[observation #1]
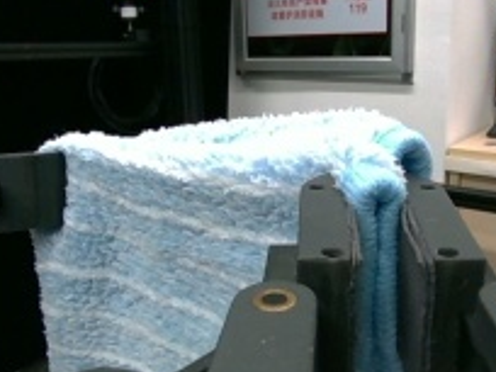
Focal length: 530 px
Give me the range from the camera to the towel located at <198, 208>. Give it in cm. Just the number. 13.3
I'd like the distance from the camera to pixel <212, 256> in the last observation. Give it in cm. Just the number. 13.0
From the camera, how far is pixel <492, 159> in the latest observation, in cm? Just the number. 130.1
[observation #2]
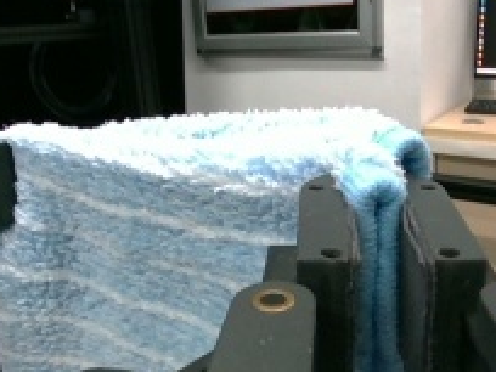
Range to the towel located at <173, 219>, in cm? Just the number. 13.3
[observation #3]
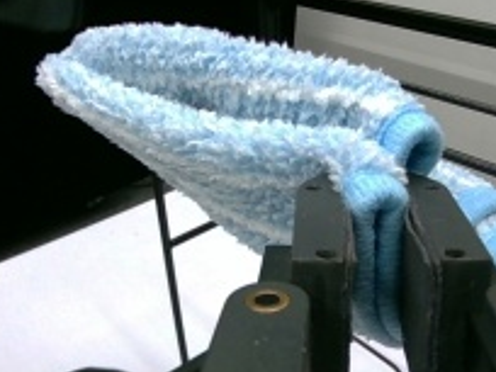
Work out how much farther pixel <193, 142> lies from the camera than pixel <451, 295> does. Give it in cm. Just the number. 5.9
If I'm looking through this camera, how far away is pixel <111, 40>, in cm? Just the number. 17.4
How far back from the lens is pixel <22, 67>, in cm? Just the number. 143.2
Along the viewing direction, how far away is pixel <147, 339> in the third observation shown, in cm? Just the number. 48.2
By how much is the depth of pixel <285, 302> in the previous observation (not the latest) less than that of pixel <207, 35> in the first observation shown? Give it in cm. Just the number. 146.0
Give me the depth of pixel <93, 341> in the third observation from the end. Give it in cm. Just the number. 17.8
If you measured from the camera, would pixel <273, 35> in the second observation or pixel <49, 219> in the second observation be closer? pixel <49, 219> in the second observation
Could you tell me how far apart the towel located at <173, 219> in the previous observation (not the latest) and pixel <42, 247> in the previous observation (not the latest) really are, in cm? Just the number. 5.3
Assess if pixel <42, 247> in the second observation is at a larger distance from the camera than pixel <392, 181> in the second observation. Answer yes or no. yes
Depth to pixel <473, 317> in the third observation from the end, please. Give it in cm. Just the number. 7.1
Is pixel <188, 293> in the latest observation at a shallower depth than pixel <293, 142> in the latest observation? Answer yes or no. no
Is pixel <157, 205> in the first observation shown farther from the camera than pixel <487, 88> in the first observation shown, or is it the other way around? pixel <487, 88> in the first observation shown
